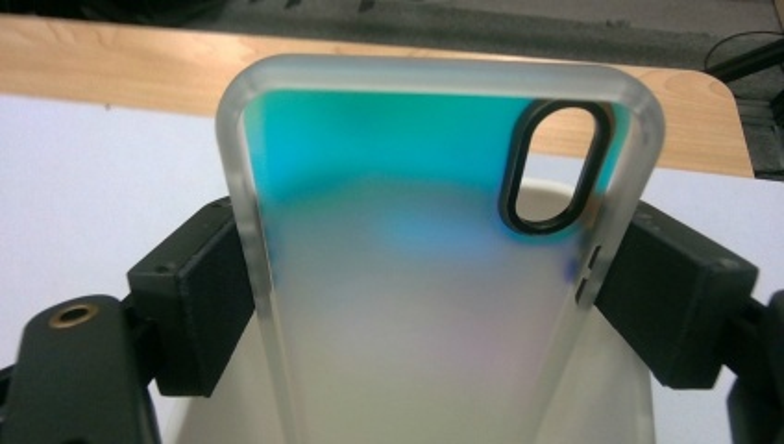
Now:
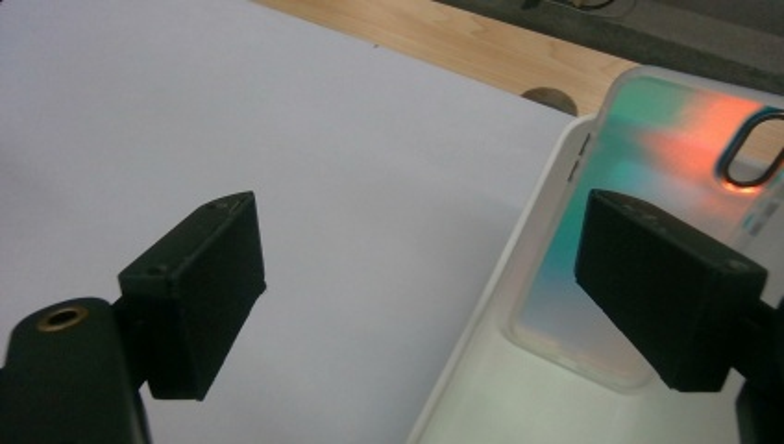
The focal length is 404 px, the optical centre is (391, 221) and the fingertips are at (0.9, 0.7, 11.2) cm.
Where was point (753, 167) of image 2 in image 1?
[552, 194]
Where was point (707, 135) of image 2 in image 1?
[466, 159]
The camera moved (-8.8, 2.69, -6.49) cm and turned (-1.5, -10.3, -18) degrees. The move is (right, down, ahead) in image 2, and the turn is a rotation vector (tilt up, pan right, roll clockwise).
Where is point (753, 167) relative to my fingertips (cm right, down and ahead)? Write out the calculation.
In image 1: (552, 194)
Lens distortion: small
Without the rotation = (552, 194) rotated by (1.5, 10.3, 18) degrees = (645, 249)
Disparity in x = 645 - 753 = -108 px
Pixels from centre = 645 - 391 = 254 px
Depth = (focal length * move right - pixels from centre * move ahead) / disparity = (404 * (-8.8) - 254 * (-6.49)) / (-108) = (-3555.2 - (-1648.46)) / (-108) = -1906.74 / (-108) = 17.7 cm
Right of the camera: about 16.1 cm
Down from the camera: about -2.4 cm
Offset = (right, down, depth) - fingertips = (16.1, -2.4, 17.7) - (0.9, 0.7, 11.2) = (15.2, -3.1, 6.5) cm
Is that point where the fingertips would close? no
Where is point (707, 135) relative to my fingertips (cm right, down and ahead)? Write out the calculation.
In image 1: (466, 159)
Lens distortion: small
Without the rotation = (466, 159) rotated by (1.5, 10.3, 18) degrees = (562, 184)
Disparity in x = 562 - 707 = -145 px
Pixels from centre = 562 - 391 = 171 px
Depth = (focal length * move right - pixels from centre * move ahead) / disparity = (404 * (-8.8) - 171 * (-6.49)) / (-145) = (-3555.2 - (-1109.79)) / (-145) = -2445.41 / (-145) = 16.9 cm
Right of the camera: about 13.4 cm
Down from the camera: about -3.6 cm
Offset = (right, down, depth) - fingertips = (13.4, -3.6, 16.9) - (0.9, 0.7, 11.2) = (12.5, -4.3, 5.7) cm
Is that point where the fingertips would close? no
